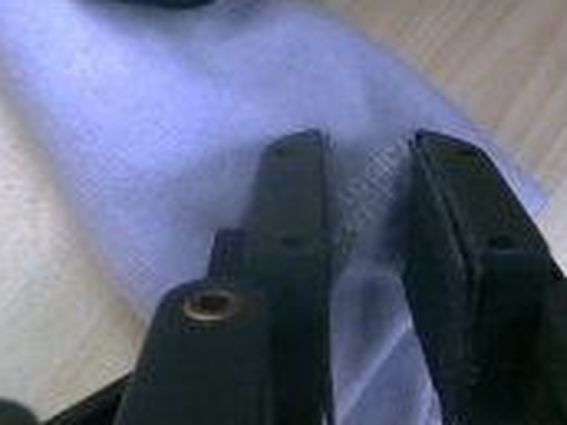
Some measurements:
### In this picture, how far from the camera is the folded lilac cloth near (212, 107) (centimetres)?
Looks like 9.1 cm.

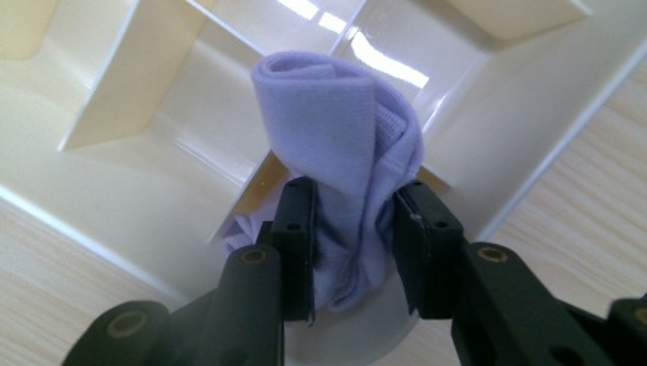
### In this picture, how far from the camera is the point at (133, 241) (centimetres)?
Looks like 9.2 cm.

